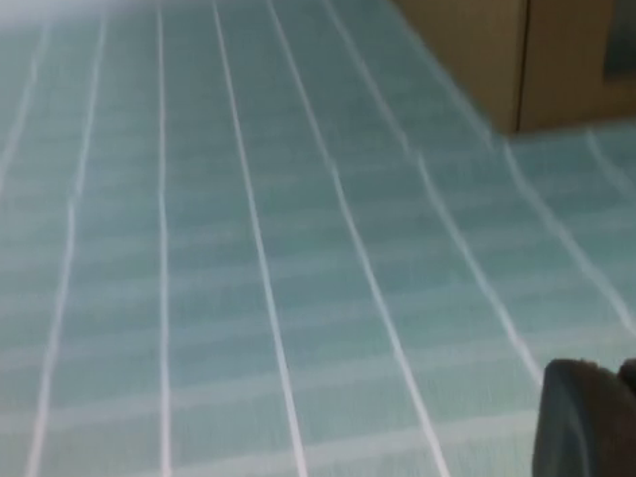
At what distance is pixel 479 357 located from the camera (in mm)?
330

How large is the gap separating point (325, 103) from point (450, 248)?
7.39 inches

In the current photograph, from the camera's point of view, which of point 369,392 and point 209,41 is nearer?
point 369,392

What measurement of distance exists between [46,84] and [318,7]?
0.231 metres

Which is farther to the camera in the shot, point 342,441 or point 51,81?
point 51,81

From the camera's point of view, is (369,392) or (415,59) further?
(415,59)

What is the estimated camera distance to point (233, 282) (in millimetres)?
393

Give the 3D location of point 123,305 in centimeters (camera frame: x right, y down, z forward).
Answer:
(-9.2, 3.2, 38.7)

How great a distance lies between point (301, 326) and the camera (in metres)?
0.359

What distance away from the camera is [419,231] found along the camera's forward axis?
41.0 centimetres

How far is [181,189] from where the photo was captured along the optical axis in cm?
47.4

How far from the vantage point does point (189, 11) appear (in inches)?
28.62

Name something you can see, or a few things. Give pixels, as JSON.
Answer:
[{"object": "box", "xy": [474, 8]}]

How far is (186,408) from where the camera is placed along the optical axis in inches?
12.81

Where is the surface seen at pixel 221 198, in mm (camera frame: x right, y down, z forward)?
(-54, -22, 460)

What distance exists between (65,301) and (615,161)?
29.2cm

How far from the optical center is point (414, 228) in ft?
1.352

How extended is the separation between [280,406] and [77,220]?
7.80 inches
